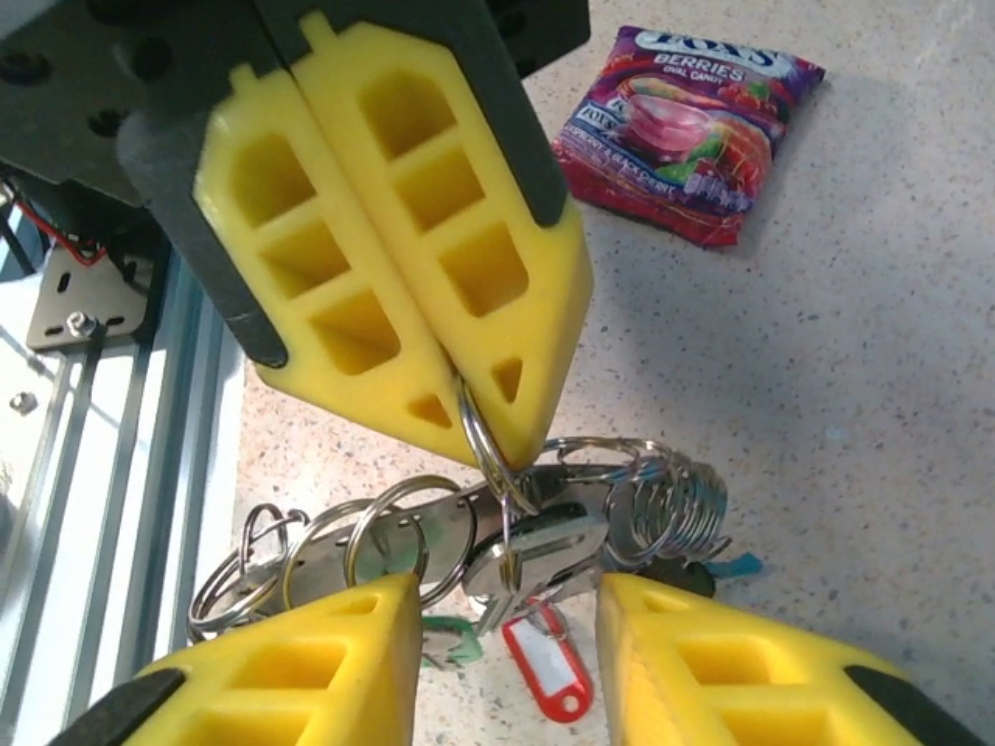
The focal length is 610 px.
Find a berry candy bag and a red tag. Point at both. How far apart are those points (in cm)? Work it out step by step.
Berry candy bag: pixel (672, 139), depth ≈ 34.1 cm
Red tag: pixel (554, 672), depth ≈ 23.9 cm
Difference in the image plane ≈ 26.2 cm
Depth difference = 34.1 - 23.9 = 10.2 cm
Straight-line distance = √(difference in the image plane² + depth difference²) = √(26.2² + 10.2²) = 28.1 cm
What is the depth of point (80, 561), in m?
0.28
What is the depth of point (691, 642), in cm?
7.0
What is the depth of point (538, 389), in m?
0.09
